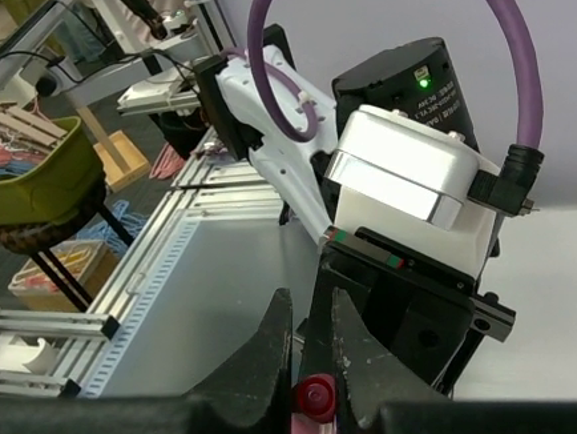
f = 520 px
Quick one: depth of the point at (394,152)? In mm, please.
~151 mm.

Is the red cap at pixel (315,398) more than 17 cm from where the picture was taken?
Nope.

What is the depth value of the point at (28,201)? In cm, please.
~131.5 cm.

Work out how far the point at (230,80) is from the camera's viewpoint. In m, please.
~0.454 m.

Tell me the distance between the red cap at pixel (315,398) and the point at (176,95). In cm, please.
~128.9 cm.

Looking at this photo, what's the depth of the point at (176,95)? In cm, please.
~131.5 cm.

